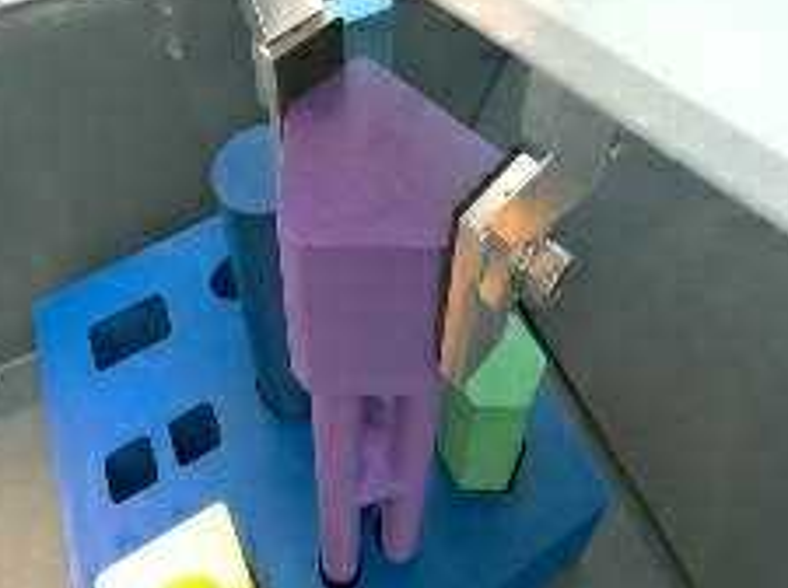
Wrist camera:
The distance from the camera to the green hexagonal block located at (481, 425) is 22.2 centimetres.
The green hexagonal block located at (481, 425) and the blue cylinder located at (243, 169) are 12.1 centimetres apart.
